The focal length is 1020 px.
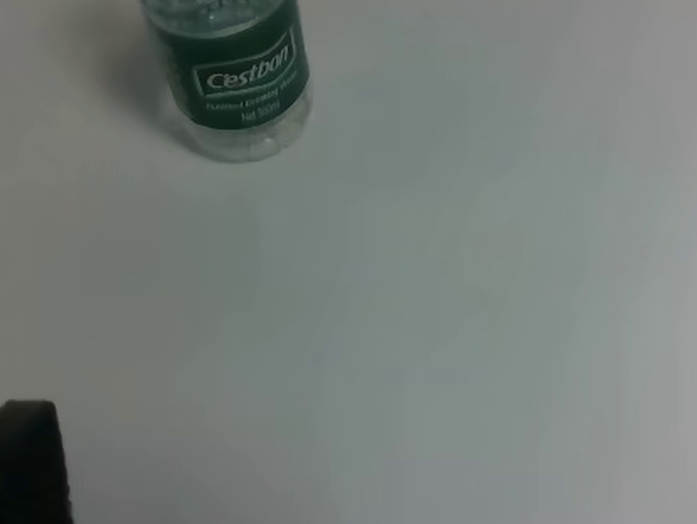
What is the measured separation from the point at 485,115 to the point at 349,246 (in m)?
0.090

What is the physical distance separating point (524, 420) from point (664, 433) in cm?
4.7

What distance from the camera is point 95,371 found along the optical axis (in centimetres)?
36.7

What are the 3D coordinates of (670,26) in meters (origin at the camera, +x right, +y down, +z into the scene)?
(0.148, -0.108, 0.466)

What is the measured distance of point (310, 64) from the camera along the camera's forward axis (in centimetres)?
45.5

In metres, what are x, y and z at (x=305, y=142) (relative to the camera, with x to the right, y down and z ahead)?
(-0.018, -0.050, 0.428)

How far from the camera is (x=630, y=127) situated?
0.430 m

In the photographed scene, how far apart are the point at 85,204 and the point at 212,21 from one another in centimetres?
10.5

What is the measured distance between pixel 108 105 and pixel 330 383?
0.549 ft

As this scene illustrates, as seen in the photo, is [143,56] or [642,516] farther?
[143,56]

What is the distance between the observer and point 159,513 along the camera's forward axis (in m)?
0.337

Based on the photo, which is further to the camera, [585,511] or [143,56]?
[143,56]

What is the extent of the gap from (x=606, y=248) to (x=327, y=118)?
0.130 m

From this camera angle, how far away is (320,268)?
0.391m

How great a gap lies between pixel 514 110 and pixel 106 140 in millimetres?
173

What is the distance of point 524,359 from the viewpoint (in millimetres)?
366

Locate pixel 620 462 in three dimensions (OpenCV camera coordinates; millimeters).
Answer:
(91, 67, 343)

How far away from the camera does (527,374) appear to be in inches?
14.28

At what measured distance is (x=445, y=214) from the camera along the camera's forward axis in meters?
0.405

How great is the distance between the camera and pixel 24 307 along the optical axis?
0.383m
